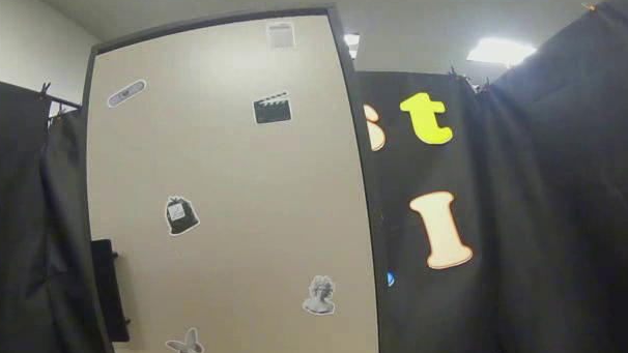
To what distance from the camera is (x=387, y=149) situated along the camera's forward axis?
1.179 m

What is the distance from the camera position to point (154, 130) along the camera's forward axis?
403 millimetres

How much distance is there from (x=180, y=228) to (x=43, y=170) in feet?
3.295

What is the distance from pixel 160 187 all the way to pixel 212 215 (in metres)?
0.083

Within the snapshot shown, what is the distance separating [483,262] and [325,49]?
0.931 m

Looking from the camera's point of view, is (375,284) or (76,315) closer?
(375,284)

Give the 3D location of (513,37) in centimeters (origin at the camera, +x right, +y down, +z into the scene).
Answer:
(158.5, -138.0, 210.2)

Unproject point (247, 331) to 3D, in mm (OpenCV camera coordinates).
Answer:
(-81, 214, 359)

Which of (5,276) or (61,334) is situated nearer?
(5,276)

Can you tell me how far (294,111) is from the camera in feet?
1.368

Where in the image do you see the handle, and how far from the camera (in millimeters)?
(110, 291), 347 millimeters

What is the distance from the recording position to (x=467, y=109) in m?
1.276

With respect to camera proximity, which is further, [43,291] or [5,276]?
[43,291]

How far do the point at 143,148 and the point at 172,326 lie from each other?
10.60 inches

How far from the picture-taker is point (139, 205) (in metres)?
0.383

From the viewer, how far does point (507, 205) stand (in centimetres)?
101.5

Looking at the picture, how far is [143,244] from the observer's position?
0.373m

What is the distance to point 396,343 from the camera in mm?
875
